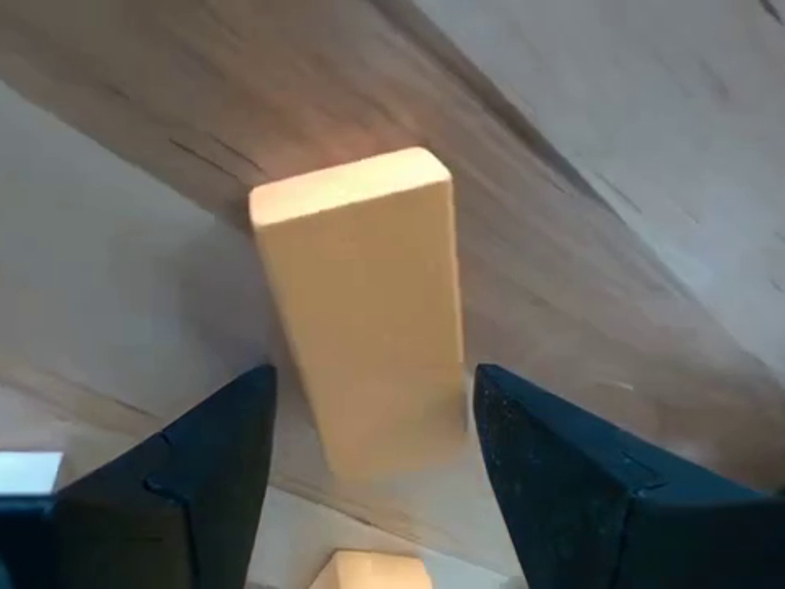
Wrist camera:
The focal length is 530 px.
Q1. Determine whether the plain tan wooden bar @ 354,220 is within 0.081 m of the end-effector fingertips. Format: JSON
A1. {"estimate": true}

